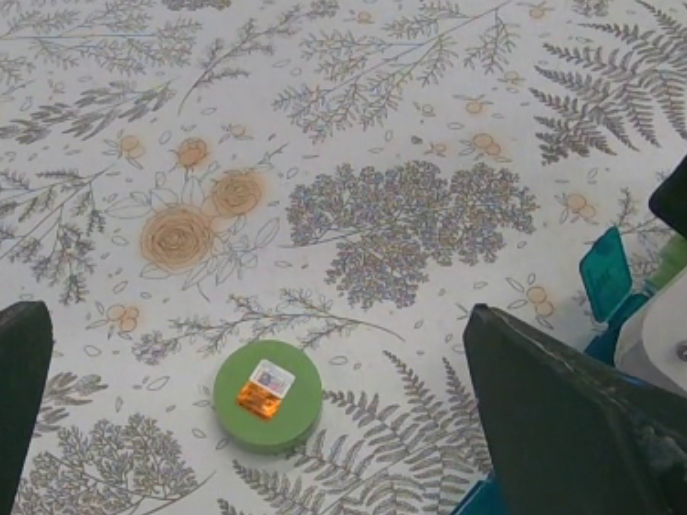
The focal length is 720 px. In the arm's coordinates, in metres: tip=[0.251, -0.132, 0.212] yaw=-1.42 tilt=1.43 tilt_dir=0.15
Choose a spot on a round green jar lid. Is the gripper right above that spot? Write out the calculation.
Round green jar lid: at (262, 435)
Spot straight below the gripper: (282, 508)
Gap right in the picture: about -0.008 m
Gap up in the picture: about 0.028 m
Picture right, in the arm's axes = (cos(yaw), sin(yaw)) = (cos(-1.42), sin(-1.42)) = (0.150, -0.989)
Picture up, in the arm's axes = (-sin(yaw), cos(yaw)) = (0.989, 0.150)
Move = gap right * picture right + gap up * picture up = -0.008 * (0.150, -0.989) + 0.028 * (0.989, 0.150) = (0.026, 0.012) m
Target = tip + move = (0.251, -0.132) + (0.026, 0.012) = (0.277, -0.120) m
Length of the move = sqrt(0.026^2 + 0.012^2) = 0.029 m
Lined up (within 0.02 m)? 0.029 >= 0.02, so no
